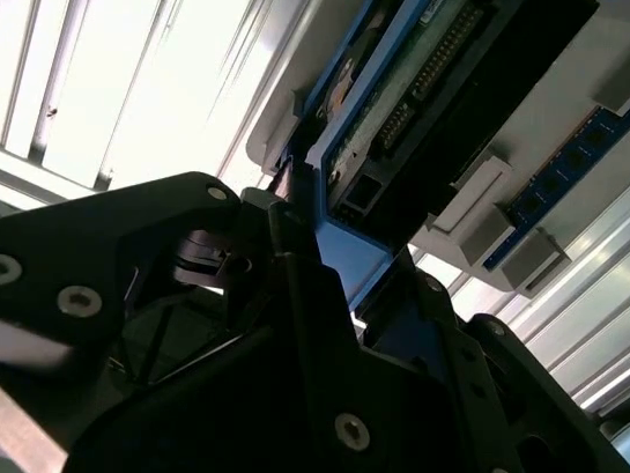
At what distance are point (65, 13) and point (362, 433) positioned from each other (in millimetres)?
253

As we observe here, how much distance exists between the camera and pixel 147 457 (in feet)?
0.19

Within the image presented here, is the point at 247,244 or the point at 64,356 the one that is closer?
the point at 64,356

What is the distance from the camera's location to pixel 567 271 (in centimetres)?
32.0

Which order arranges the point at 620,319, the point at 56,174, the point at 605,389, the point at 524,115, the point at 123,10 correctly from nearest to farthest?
the point at 123,10
the point at 524,115
the point at 56,174
the point at 620,319
the point at 605,389

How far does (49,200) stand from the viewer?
0.931 ft

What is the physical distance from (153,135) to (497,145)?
0.20m

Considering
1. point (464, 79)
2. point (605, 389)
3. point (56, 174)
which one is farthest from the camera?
point (605, 389)

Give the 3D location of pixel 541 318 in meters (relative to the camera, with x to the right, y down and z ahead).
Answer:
(0.169, 0.061, 0.343)

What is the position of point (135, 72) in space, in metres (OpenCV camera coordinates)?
(-0.097, -0.089, 0.244)

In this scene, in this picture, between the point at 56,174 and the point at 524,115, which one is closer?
the point at 524,115

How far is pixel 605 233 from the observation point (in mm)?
303

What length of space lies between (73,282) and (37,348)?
0.01 metres

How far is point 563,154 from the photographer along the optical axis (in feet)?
0.85

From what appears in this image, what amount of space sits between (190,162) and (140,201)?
0.18m

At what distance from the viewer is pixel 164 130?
0.859ft

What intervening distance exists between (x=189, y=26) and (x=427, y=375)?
0.701 feet

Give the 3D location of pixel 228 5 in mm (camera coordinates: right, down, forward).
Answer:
(-44, -116, 227)

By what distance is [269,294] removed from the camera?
0.311ft

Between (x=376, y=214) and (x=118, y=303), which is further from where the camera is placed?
(x=376, y=214)

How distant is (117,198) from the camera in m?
0.09

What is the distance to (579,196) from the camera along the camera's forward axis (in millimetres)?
281
